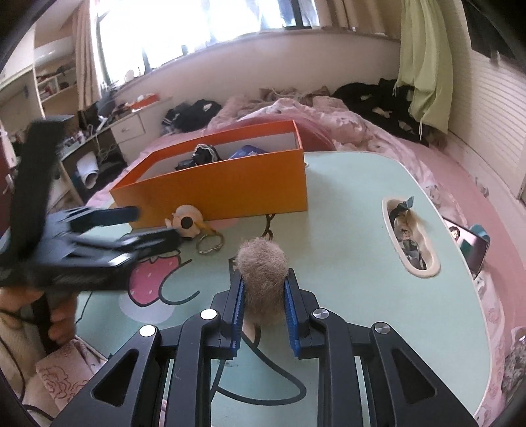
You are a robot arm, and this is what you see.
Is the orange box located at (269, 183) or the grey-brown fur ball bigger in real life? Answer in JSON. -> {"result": "orange box"}
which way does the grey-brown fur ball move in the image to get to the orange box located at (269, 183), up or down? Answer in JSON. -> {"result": "up"}
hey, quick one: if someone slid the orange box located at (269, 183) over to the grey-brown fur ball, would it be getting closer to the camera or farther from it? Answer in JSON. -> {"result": "closer"}
